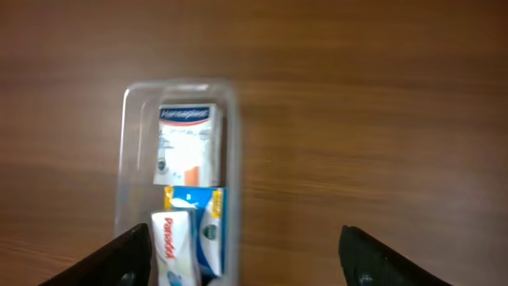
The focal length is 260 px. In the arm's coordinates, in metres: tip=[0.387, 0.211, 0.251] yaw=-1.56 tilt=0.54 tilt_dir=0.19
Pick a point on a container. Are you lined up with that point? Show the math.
Container: at (140, 195)
Spot straight below the gripper: (272, 186)
Error right in the picture: about -0.192 m
Error up in the picture: about -0.016 m
Picture right, in the arm's axes = (cos(yaw), sin(yaw)) = (cos(-1.56), sin(-1.56)) = (0.011, -1.000)
Picture up, in the arm's axes = (-sin(yaw), cos(yaw)) = (1.000, 0.011)
Move = error right * picture right + error up * picture up = -0.192 * (0.011, -1.000) + (-0.016) * (1.000, 0.011) = (-0.018, 0.192) m
Target = tip + move = (0.387, 0.211) + (-0.018, 0.192) = (0.369, 0.403) m
Distance to move = sqrt((-0.018)^2 + 0.192^2) = 0.193 m
Lined up (within 0.02 m)? 0.193 >= 0.02, so no
